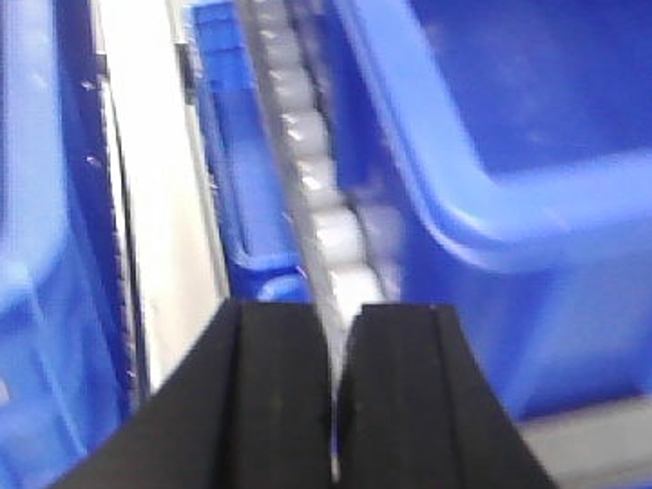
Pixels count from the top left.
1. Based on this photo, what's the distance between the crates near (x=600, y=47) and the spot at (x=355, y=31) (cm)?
28.5
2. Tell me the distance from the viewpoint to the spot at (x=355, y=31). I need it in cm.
29.0
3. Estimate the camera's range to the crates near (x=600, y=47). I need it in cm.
52.7
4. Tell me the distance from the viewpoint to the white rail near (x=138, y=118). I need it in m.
0.453
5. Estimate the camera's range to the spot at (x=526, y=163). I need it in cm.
47.4
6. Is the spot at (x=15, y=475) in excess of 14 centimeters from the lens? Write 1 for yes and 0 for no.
1
